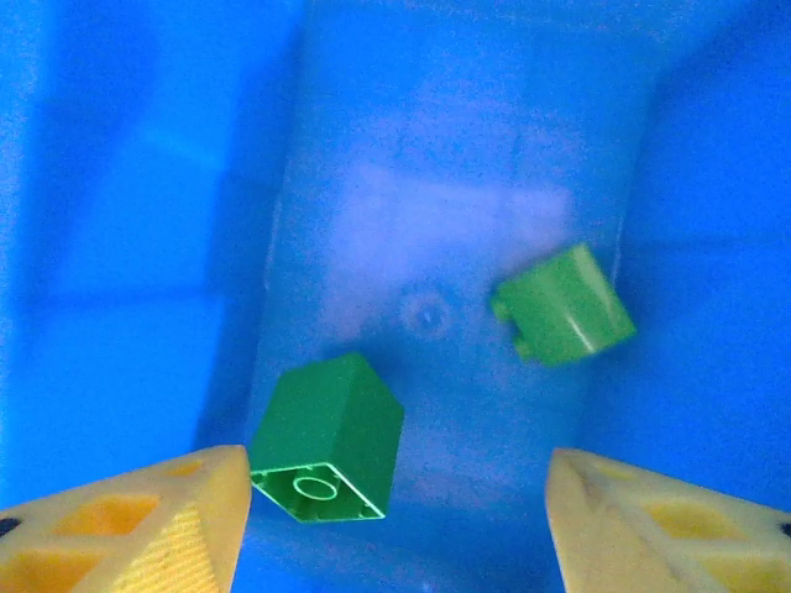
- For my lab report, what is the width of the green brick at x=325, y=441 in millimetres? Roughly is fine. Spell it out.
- Forty-four millimetres
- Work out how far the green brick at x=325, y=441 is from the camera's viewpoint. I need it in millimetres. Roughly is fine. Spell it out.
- One hundred thirty-four millimetres
